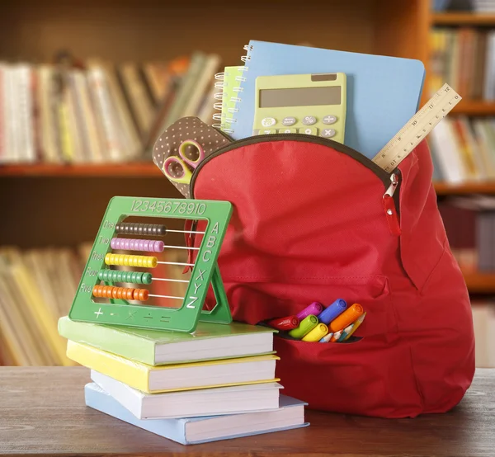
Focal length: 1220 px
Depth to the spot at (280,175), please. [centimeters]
126
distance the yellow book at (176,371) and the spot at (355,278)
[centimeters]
22
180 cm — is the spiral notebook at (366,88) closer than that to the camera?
yes
